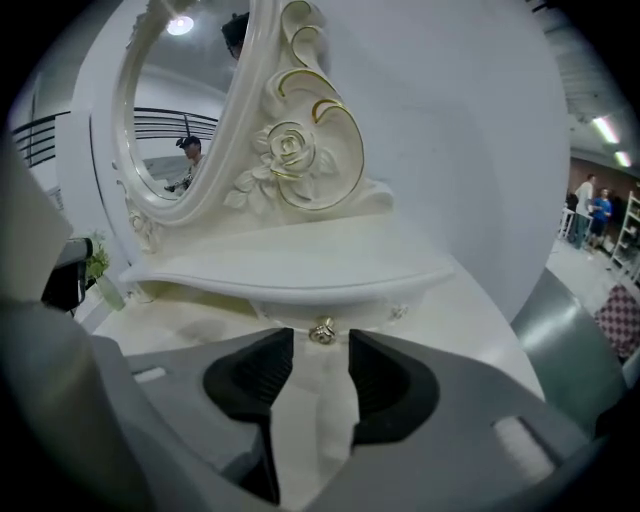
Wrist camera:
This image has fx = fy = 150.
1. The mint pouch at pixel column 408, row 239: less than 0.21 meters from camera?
No mint pouch in this image.
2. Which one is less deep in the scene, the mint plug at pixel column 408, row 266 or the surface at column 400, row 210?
Not in this picture.
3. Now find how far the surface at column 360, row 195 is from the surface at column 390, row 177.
About 0.065 meters.
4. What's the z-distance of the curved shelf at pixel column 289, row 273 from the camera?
About 0.109 meters.
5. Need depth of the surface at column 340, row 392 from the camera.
About 0.107 meters.
